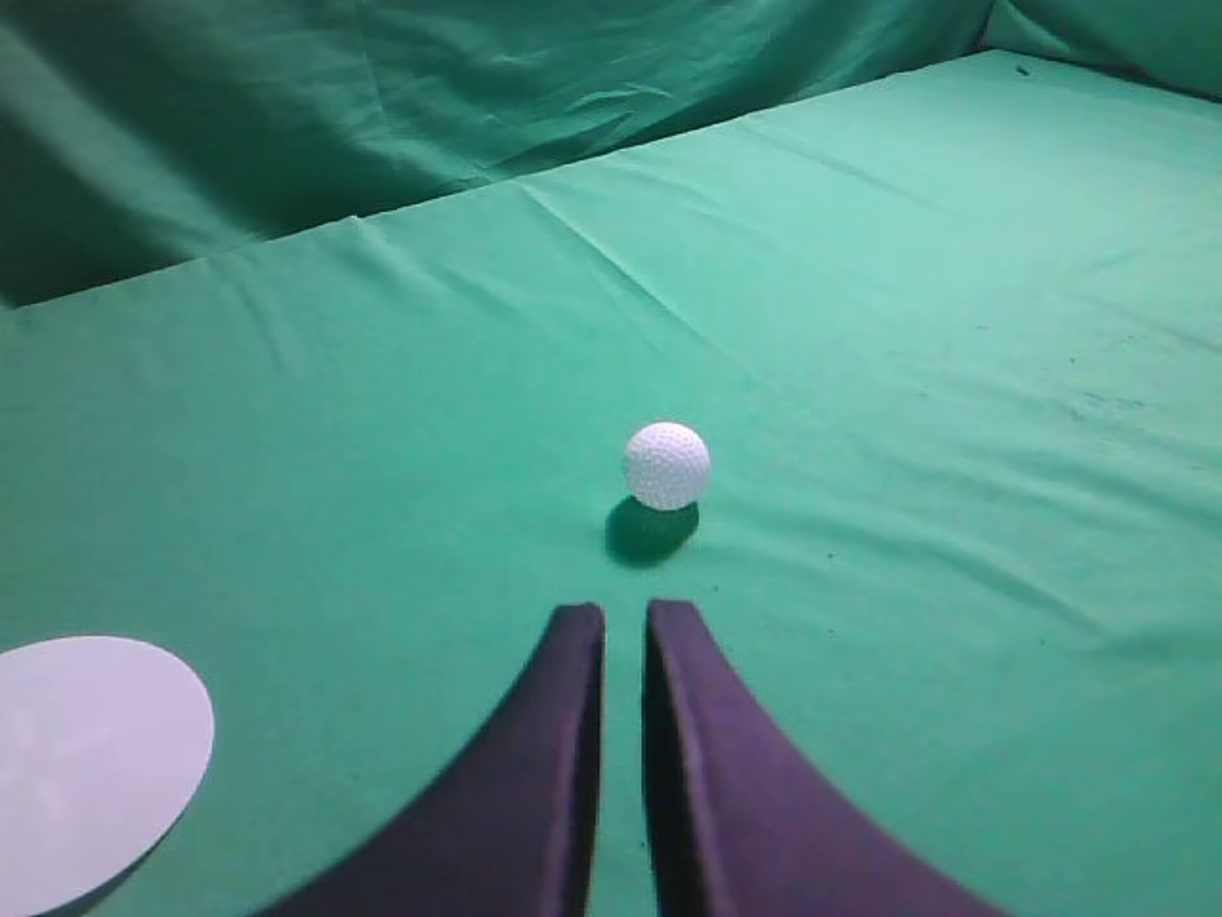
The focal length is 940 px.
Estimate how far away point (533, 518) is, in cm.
43.2
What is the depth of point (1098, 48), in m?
0.85
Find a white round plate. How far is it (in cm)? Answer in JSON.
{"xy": [107, 725], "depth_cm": 35.0}
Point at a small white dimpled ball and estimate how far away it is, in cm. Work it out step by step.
Position in the image: (669, 463)
Edges: (667, 423), (667, 509)
Apparent size = 509 - 423 = 86 px
True size: about 3.8 cm
Distance from the camera = focal length * true size / apparent size = 940 * 3.8 / 86 = 41.5 cm
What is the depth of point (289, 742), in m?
0.34
